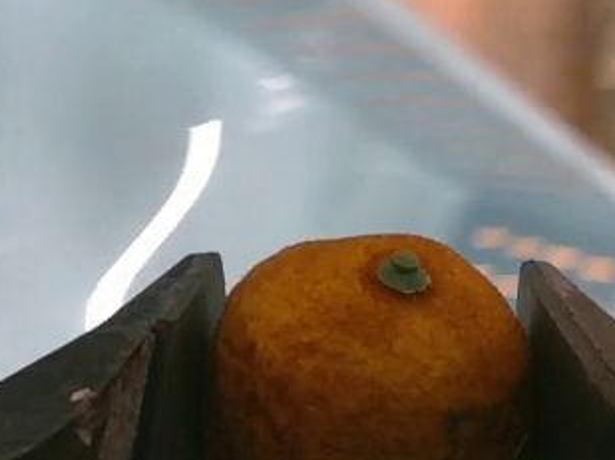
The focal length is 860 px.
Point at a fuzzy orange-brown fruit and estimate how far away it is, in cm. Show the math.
Position in the image: (367, 421)
Edge pixels: (207, 426), (528, 433)
Size in the image = sqrt((528 - 207)**2 + (433 - 426)**2) = 321 px
True size ~ 4.4 cm
Depth = focal length * true size / size in the image = 860 * 4.4 / 321 = 11.8 cm
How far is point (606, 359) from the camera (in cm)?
9.8
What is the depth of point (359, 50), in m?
0.225
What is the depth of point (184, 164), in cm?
26.3
